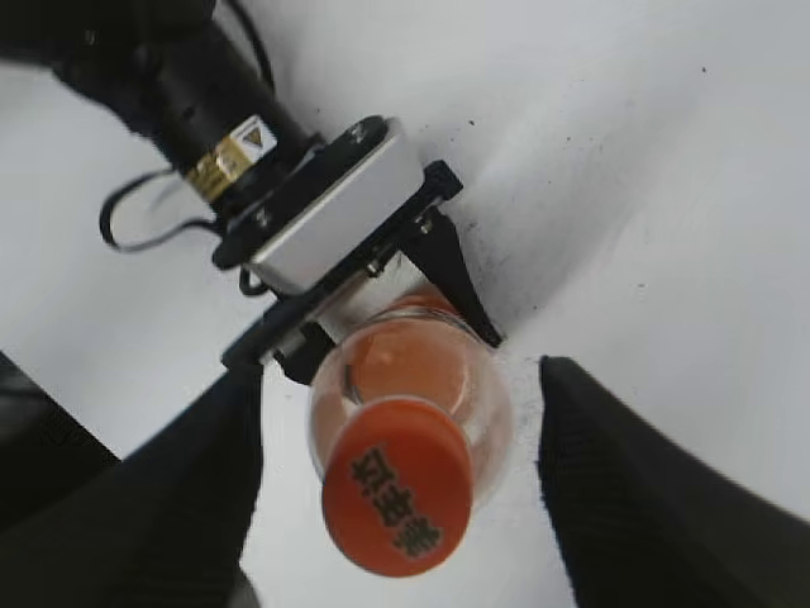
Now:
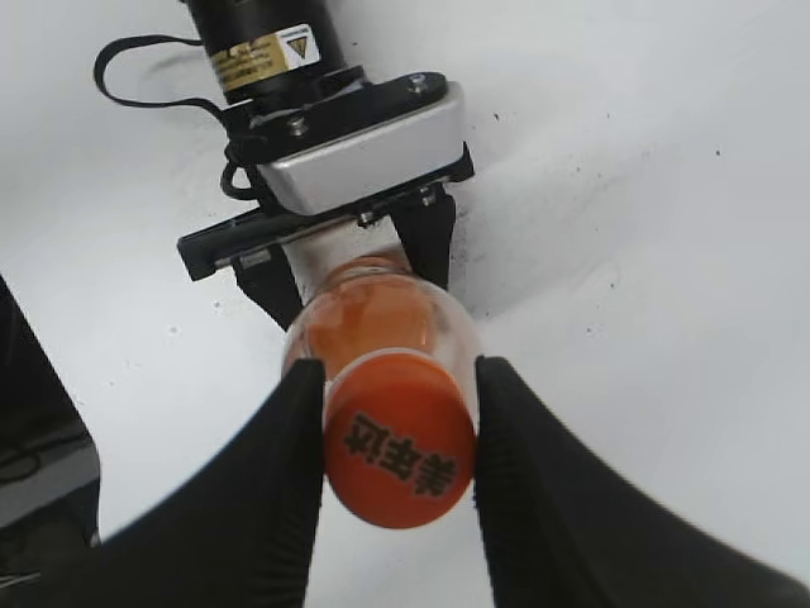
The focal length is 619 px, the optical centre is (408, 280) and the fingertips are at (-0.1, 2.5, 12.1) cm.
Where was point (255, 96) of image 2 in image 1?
[233, 199]
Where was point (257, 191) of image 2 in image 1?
[264, 285]
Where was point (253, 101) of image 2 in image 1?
[230, 205]
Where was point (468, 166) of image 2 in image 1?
[453, 181]
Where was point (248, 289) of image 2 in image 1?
[295, 376]
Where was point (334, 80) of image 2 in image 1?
[294, 157]
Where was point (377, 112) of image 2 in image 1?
[329, 174]
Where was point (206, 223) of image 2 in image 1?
[243, 326]
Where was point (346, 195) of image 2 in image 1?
[329, 260]
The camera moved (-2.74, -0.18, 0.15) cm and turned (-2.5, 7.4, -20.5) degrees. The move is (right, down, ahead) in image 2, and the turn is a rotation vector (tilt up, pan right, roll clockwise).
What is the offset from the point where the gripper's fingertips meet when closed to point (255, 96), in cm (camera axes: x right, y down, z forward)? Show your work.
Same point in image 1: (233, 199)
Lens distortion: small
Without the rotation = (233, 199) rotated by (2.5, -7.4, 20.5) degrees = (190, 94)
Disparity in x = 190 - 255 = -65 px
Pixels from centre = 190 - 408 = -218 px
Depth = (focal length × move right - pixels from centre × move ahead) / disparity = (619 × (-2.74) - (-218) × 0.15) / (-65) = (-1696.06 - (-32.7)) / (-65) = -1663.36 / (-65) = 25.6 cm
Right of the camera = (x - centre x) × depth / focal length = (255 - 408) × 25.6 / 619 = -6.3 cm
Down from the camera = (y - centre y) × depth / focal length = (96 - 280) × 25.6 / 619 = -7.6 cm
From the fingertips = (right, down, depth) - fingertips = (-6.3, -7.6, 25.6) - (-0.1, 2.5, 12.1) = (-6.2, -10.1, 13.5) cm
If I closed now, would that point be between the fingertips? no
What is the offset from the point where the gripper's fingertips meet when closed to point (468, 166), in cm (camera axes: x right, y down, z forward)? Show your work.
Same point in image 1: (453, 181)
Lens distortion: small
Without the rotation = (453, 181) rotated by (2.5, -7.4, 20.5) degrees = (411, 162)
Disparity in x = 411 - 468 = -57 px
Pixels from centre = 411 - 408 = 3 px
Depth = (focal length × move right - pixels from centre × move ahead) / disparity = (619 × (-2.74) - 3 × 0.15) / (-57) = (-1696.06 - 0.45) / (-57) = -1696.51 / (-57) = 29.8 cm
Right of the camera = (x - centre x) × depth / focal length = (468 - 408) × 29.8 / 619 = 2.9 cm
Down from the camera = (y - centre y) × depth / focal length = (166 - 280) × 29.8 / 619 = -5.5 cm
From the fingertips = (right, down, depth) - fingertips = (2.9, -5.5, 29.8) - (-0.1, 2.5, 12.1) = (3.0, -8.0, 17.7) cm
If I closed now, would that point be between the fingertips? no
